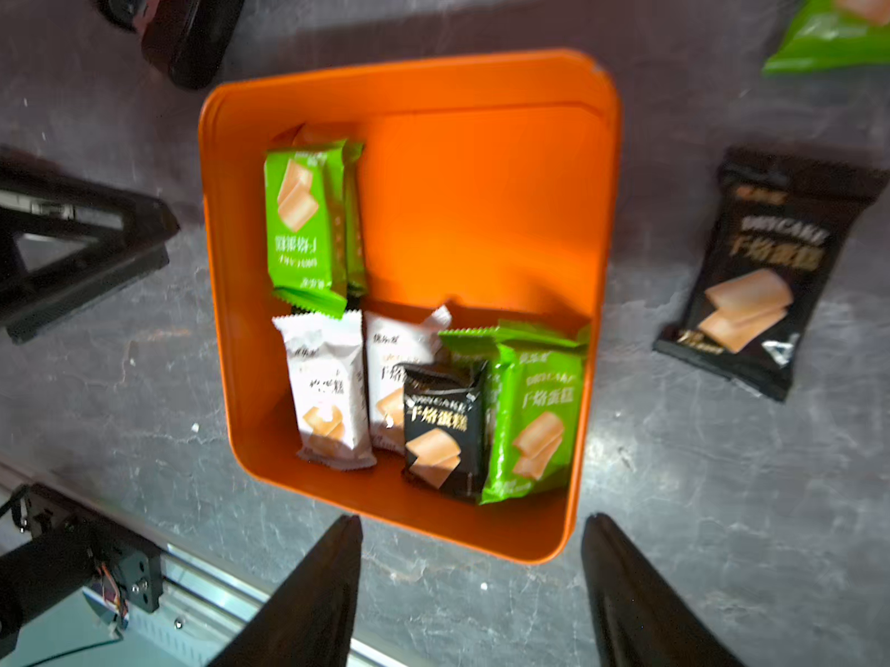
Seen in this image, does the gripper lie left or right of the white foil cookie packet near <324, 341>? Right.
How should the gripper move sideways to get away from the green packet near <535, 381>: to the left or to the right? Left.
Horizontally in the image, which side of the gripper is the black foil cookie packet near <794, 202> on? Right.
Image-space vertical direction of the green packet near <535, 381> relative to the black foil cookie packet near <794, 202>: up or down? Down.
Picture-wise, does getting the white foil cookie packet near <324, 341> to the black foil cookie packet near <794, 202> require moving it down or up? Up.
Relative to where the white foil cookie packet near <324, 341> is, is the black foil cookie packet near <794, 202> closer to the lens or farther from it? Closer.
